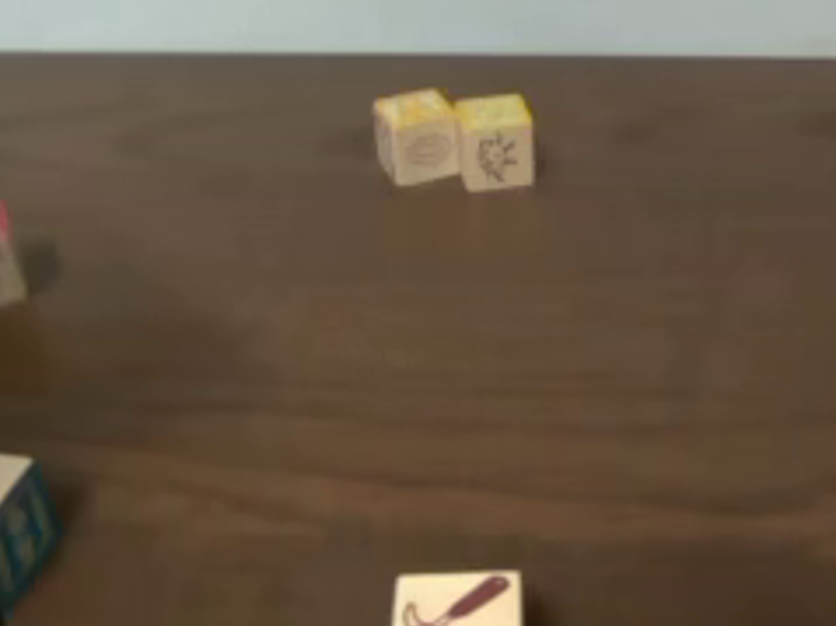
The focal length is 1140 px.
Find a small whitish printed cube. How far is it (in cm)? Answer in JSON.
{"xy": [418, 131], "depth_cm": 48.1}
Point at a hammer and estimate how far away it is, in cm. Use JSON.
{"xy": [494, 585], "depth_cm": 26.7}
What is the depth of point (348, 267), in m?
0.437
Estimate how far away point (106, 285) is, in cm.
43.3
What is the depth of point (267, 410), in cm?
36.8
